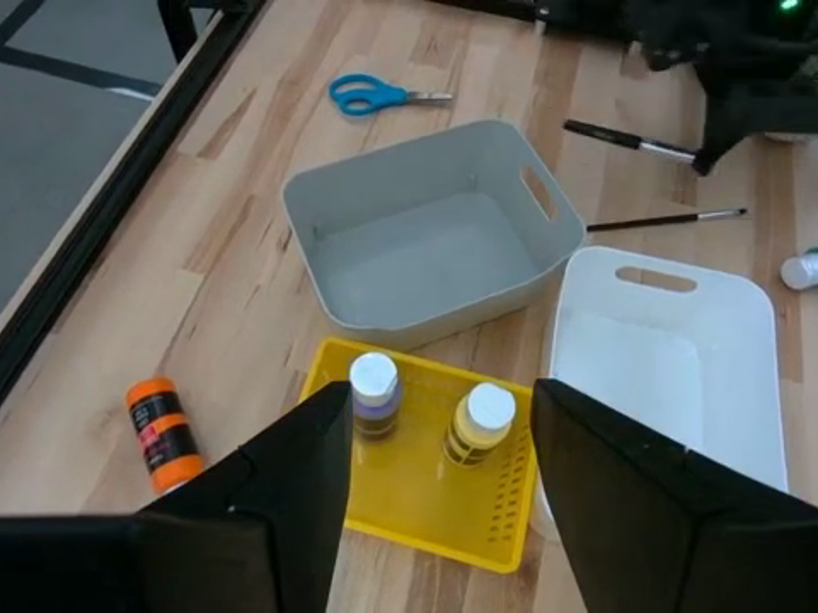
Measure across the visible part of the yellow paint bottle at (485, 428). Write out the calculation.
True size ≈ 3.1 cm
Endpoints: (455, 416), (504, 436)
Apparent size = √((504 - 455)² + (436 - 416)²) = 53 px
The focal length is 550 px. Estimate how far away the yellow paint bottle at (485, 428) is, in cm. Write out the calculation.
Depth = focal length × true size / apparent size = 550 × 3.1 / 53 = 32.2 cm
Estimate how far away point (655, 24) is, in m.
0.39
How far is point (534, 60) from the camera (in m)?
0.60
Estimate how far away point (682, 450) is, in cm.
7.5
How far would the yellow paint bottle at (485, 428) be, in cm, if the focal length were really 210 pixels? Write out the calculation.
Depth = focal length × true size / apparent size = 210 × 3.1 / 53 = 12.3 cm
